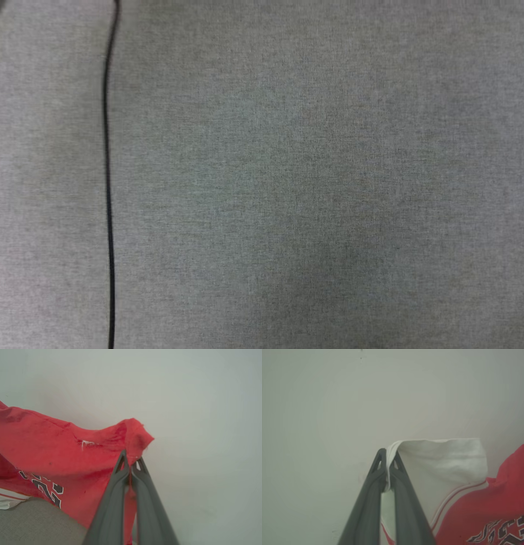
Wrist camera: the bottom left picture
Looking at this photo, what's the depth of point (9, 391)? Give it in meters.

I'd estimate 0.377m.

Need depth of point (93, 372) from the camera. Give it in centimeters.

The camera is 26.5cm from point (93, 372).

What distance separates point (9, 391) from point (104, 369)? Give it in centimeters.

Looks like 33.6cm.

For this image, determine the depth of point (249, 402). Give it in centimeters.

It's roughly 20.0cm from the lens.

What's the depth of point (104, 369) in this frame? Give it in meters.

That's 0.255m.

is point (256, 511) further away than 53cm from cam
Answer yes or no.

no

